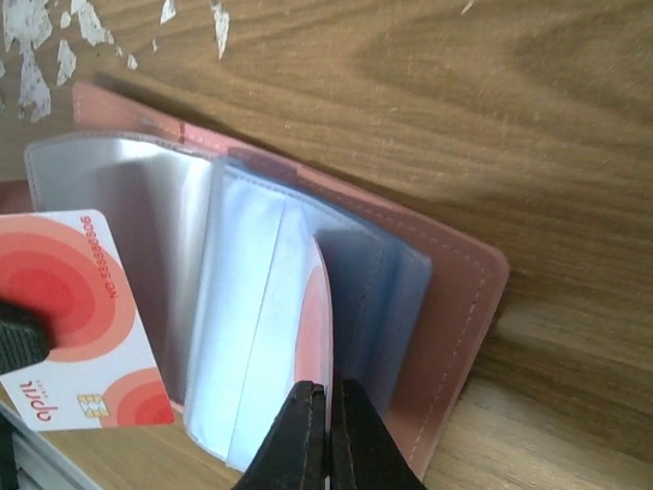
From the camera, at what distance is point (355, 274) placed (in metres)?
0.116

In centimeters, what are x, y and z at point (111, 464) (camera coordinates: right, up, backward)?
(-10.4, -10.6, -22.4)

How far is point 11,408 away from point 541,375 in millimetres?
319

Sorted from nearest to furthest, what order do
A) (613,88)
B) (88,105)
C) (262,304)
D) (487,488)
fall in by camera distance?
(613,88)
(487,488)
(262,304)
(88,105)

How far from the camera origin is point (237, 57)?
0.131 metres

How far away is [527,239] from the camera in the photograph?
0.314 feet

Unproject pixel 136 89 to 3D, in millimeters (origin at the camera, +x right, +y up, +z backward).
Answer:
(-65, 53, -160)

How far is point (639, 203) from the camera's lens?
8.3cm

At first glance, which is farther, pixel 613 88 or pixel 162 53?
pixel 162 53

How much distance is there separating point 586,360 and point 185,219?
0.115 meters

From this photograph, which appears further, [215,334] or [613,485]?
[215,334]

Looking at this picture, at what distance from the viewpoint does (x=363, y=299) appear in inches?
4.60

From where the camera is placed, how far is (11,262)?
0.433ft

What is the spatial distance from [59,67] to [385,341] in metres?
0.169

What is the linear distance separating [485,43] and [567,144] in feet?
0.085

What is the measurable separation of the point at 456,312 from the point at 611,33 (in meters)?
0.062

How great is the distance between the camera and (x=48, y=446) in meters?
0.267

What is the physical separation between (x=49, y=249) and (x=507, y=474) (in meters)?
0.132

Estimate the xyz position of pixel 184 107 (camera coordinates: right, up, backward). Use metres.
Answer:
(-0.045, 0.043, -0.148)

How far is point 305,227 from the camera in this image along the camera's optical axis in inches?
4.80

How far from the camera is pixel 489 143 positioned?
0.097 m

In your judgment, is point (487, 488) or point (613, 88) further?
point (487, 488)

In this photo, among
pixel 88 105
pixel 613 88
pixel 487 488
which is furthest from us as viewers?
pixel 88 105
